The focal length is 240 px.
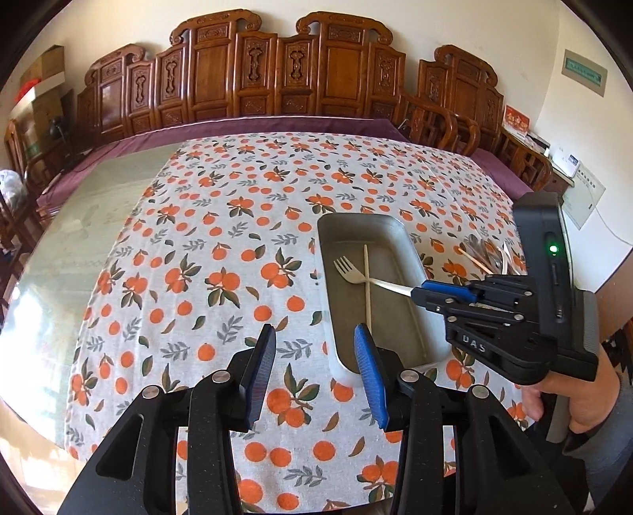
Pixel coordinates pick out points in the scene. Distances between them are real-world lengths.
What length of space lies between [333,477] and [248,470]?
81 millimetres

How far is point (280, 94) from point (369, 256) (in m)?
1.154

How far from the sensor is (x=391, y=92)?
1043 mm

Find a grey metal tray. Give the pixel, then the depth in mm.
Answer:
(411, 246), 293 mm

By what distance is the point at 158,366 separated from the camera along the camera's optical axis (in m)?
0.217

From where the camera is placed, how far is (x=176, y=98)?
93.0 centimetres

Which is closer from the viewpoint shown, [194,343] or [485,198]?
[194,343]

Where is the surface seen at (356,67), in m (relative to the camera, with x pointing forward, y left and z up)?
(0.952, -0.213, 1.070)

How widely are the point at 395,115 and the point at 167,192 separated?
1.255 metres

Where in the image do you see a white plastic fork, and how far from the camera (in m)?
[356, 272], 0.318 m

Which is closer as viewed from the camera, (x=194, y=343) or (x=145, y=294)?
(x=194, y=343)

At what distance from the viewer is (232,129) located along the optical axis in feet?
3.013

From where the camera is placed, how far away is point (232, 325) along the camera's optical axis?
26.2 centimetres

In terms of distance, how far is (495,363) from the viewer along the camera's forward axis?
0.111 meters

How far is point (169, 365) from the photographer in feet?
0.724

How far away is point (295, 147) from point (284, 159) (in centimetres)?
7.1

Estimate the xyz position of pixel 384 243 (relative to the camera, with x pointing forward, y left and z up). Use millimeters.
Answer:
(354, -103, 39)

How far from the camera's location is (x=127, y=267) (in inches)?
11.58
